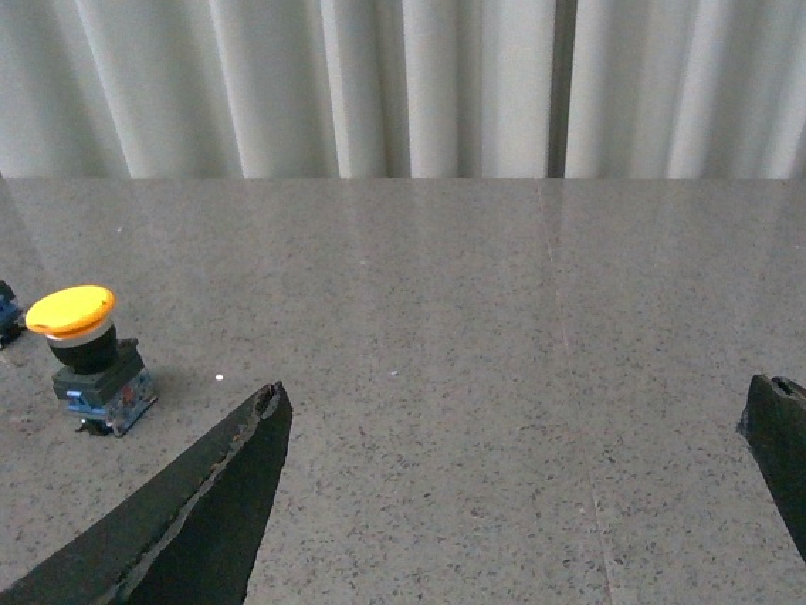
Exercise: find the lateral displacement from the fingertips to the yellow button at 90,358. No need to be exact.
left 0.19 m

How far forward along the gripper's axis does the yellow button at 90,358 sit relative to the gripper's fingertips? No need to be exact.
0.15 m

